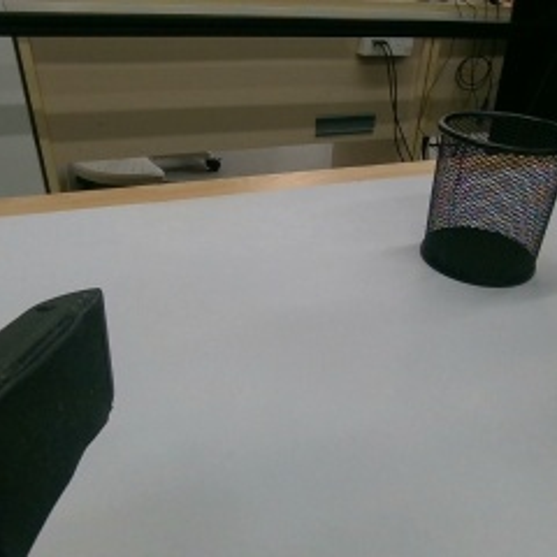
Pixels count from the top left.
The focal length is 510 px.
### For my lab report, what is the width of the cup at 504,152, in cm? Answer in JSON.
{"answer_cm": 7.6}

